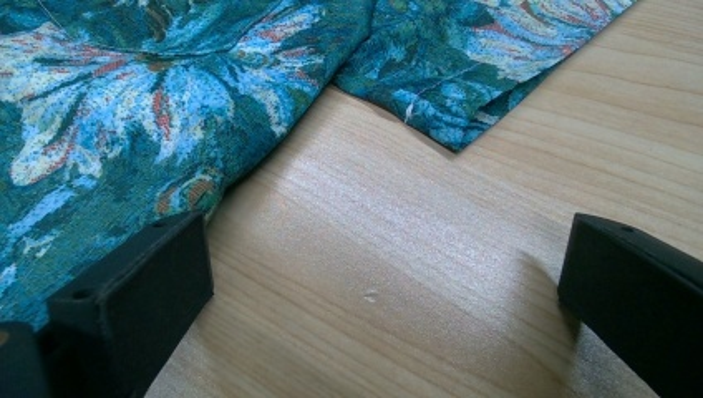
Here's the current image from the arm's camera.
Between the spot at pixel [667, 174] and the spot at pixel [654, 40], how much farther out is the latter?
28 millimetres.

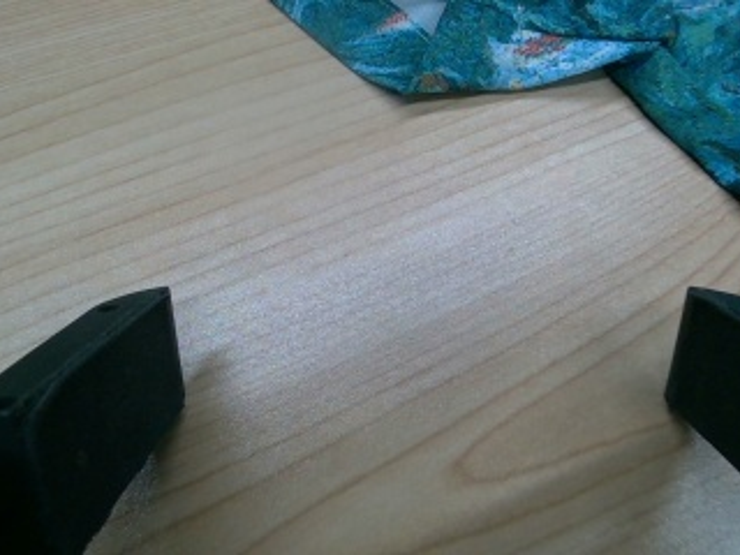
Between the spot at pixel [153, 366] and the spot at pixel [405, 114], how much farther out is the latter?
51 millimetres.

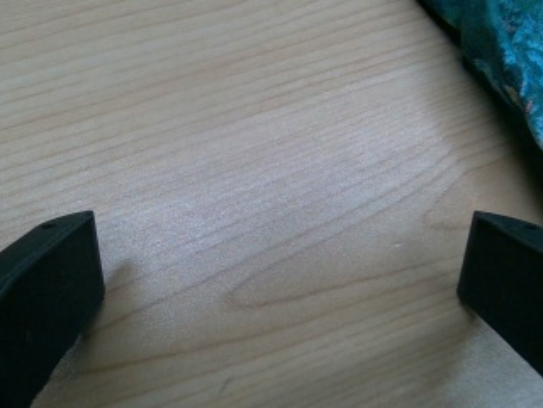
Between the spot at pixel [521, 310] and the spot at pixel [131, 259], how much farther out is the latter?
25 millimetres.

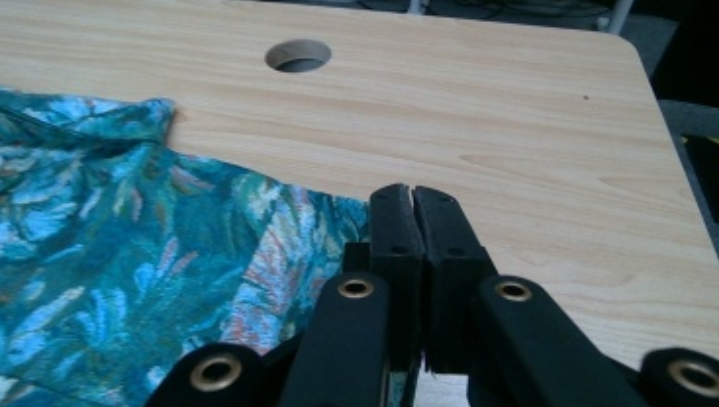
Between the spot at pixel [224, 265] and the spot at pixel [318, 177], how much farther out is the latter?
44 millimetres.

